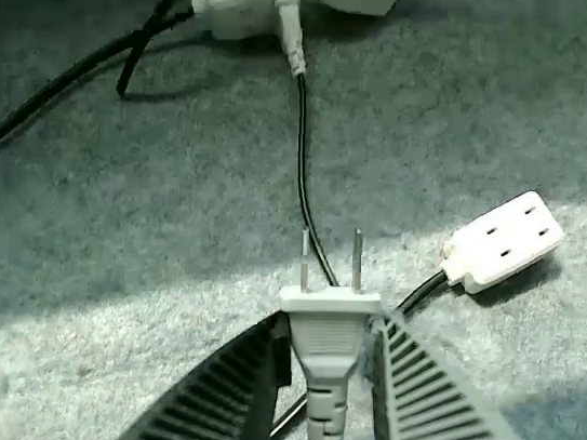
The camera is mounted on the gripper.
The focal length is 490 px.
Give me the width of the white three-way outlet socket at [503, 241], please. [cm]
3.1
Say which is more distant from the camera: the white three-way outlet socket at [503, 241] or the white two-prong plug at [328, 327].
white three-way outlet socket
